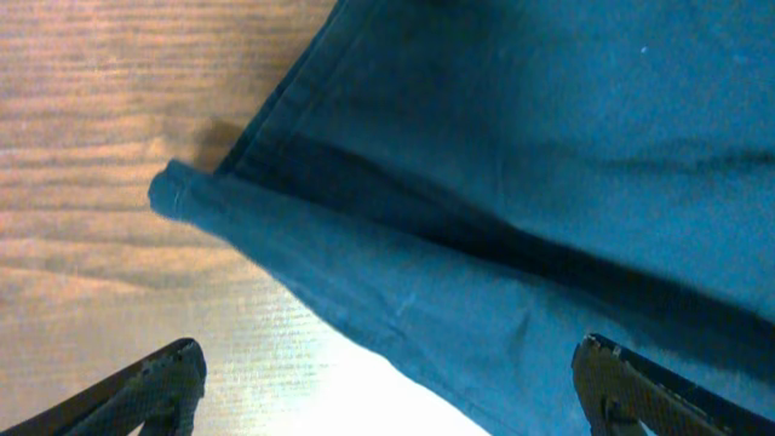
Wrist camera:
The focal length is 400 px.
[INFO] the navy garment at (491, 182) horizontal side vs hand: right
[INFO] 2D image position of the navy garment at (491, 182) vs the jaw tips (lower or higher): higher
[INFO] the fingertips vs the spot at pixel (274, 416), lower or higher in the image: higher
